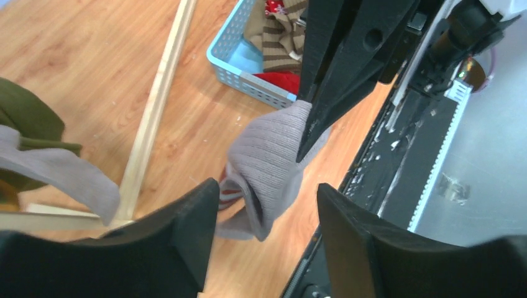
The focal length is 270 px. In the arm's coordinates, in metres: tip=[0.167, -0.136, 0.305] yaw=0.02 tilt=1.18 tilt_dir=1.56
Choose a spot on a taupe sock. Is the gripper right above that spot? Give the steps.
Taupe sock: at (273, 155)
Where the gripper would land: (267, 185)
Error right in the picture ≈ 0.002 m
Error up in the picture ≈ 0.015 m
Picture right, in the arm's axes = (cos(yaw), sin(yaw)) = (cos(0.02), sin(0.02)) = (1.000, 0.020)
Picture up, in the arm's axes = (-sin(yaw), cos(yaw)) = (-0.020, 1.000)
Move = error right · picture right + error up · picture up = 0.002 · (1.000, 0.020) + 0.015 · (-0.020, 1.000) = (0.002, 0.015) m
New position = tip + move = (0.167, -0.136) + (0.002, 0.015) = (0.169, -0.121) m
Distance to move = √(0.002² + 0.015²) = 0.015 m
Lined up (within 0.02 m)? 0.015 < 0.02, so yes
